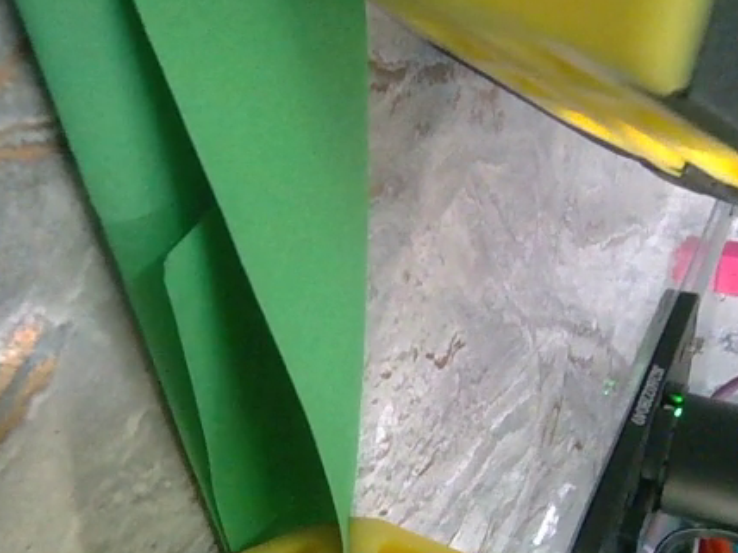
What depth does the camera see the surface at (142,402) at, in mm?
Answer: approximately 66 mm
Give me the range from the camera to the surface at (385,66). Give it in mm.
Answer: approximately 94 mm
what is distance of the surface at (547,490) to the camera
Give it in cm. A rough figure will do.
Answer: approximately 21 cm
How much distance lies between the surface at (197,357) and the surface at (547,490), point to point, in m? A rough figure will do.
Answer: approximately 0.17 m
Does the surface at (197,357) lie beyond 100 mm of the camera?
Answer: no
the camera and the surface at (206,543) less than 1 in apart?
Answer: no
